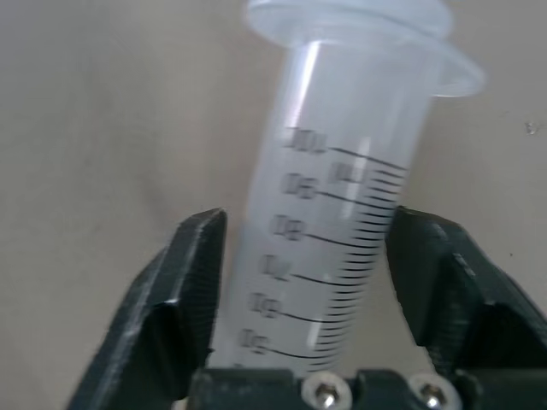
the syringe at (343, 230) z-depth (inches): 3.2
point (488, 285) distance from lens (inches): 2.4
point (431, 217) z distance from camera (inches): 3.2
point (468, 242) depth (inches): 2.8
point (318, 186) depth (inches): 3.1
